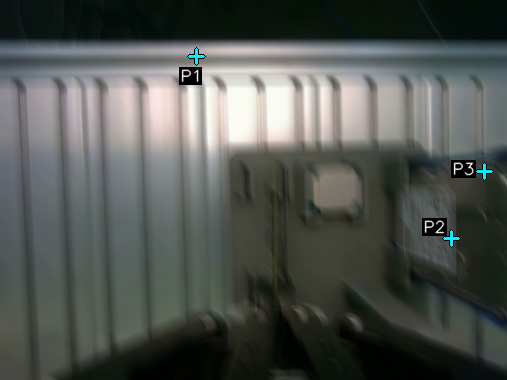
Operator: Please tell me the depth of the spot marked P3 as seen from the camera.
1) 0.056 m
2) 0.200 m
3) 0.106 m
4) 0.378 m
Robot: 2
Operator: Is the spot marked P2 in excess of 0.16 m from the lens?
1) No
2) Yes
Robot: 2
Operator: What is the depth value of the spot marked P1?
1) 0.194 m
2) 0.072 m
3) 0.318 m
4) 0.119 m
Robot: 3
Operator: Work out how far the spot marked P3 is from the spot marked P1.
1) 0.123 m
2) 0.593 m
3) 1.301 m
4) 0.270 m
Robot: 4
